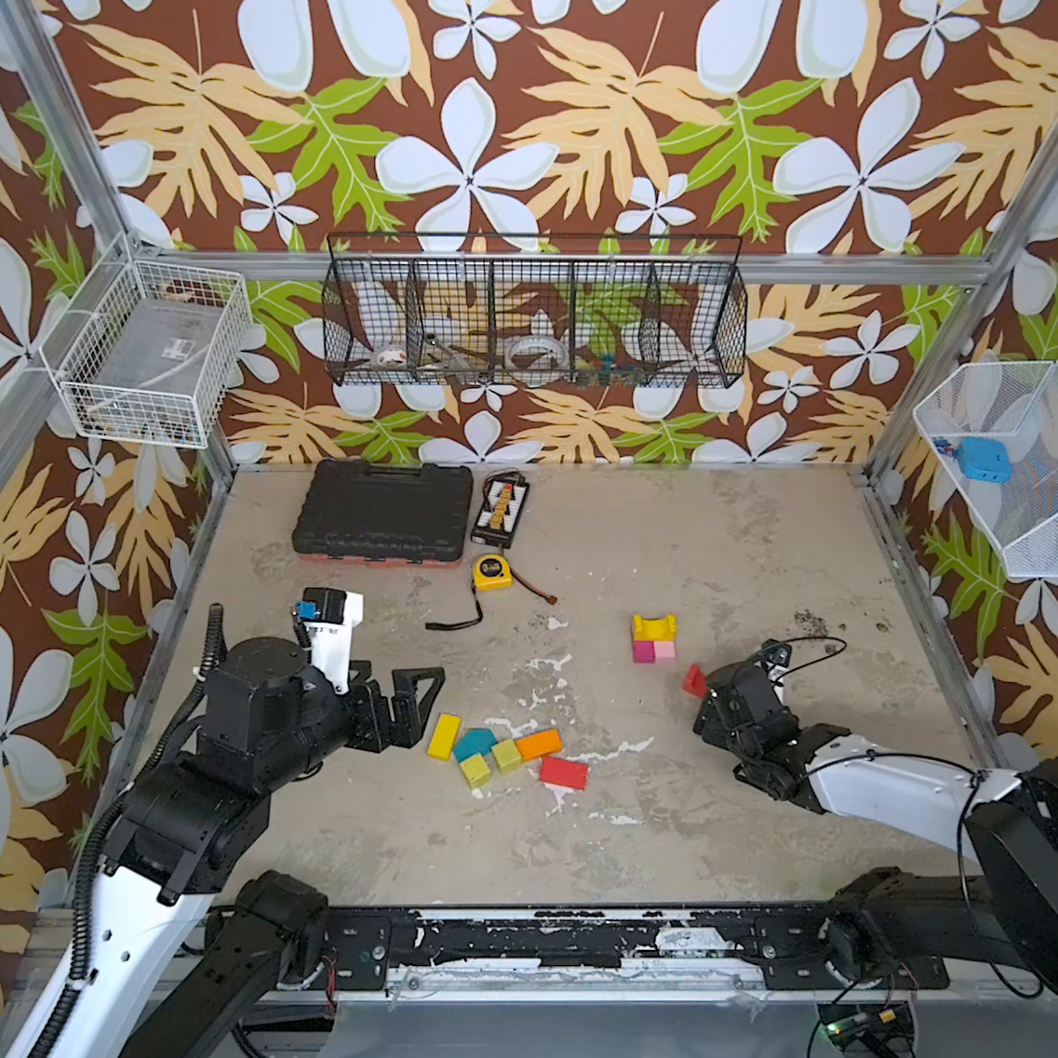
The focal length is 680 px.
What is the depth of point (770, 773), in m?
0.667
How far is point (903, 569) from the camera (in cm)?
113.3
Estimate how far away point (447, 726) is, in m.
0.912
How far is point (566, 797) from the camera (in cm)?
86.5
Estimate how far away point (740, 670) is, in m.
0.734
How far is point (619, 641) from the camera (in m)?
1.008
